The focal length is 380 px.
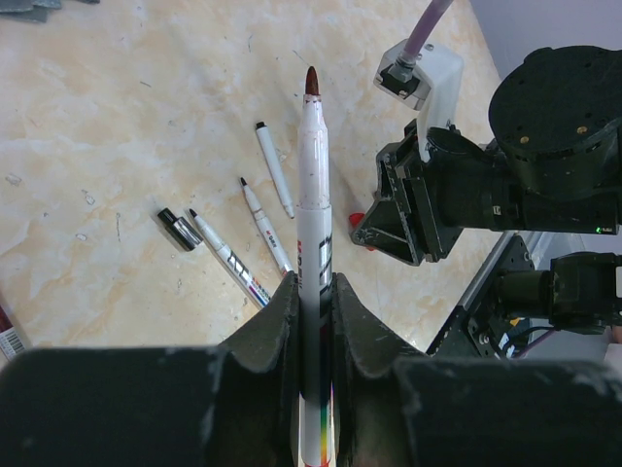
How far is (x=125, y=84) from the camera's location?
0.854ft

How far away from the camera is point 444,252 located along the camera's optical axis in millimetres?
291

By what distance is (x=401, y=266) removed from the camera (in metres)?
0.415

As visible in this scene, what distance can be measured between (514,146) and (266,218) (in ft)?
0.622

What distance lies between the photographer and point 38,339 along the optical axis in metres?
0.217

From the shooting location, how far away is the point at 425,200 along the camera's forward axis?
0.268 metres

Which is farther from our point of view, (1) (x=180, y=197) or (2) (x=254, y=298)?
(2) (x=254, y=298)

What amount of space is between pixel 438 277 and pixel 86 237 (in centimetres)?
36.5

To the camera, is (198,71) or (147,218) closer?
(147,218)

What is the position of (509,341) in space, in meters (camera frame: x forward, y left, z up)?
(0.520, -0.267, -0.147)

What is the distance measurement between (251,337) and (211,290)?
20.9cm

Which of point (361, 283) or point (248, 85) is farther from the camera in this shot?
point (361, 283)

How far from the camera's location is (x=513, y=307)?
1.610 ft

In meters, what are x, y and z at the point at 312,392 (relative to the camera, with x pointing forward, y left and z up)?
(0.117, 0.001, -0.049)

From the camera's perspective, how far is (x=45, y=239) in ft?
0.735

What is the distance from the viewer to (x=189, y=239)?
0.871ft

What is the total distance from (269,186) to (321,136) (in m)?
0.229

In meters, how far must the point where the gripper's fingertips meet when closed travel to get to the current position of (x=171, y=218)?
0.153

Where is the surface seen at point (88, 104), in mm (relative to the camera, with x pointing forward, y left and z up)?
(245, 148, 84)

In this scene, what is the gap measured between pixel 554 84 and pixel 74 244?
0.276m

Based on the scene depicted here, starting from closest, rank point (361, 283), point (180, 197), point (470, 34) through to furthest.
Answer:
point (180, 197), point (361, 283), point (470, 34)

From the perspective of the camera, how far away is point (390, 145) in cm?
27.6

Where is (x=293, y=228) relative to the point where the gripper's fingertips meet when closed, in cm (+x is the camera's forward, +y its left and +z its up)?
(18.3, 2.1, 2.4)

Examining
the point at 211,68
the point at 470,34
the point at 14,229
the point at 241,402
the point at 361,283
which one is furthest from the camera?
the point at 470,34

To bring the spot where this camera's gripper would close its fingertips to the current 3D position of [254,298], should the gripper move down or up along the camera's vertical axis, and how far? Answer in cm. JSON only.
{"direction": "down", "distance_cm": 3.2}

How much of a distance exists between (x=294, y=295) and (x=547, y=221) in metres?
0.192

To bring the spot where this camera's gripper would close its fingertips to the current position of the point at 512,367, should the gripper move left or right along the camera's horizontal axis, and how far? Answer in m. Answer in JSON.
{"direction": "right", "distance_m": 0.016}
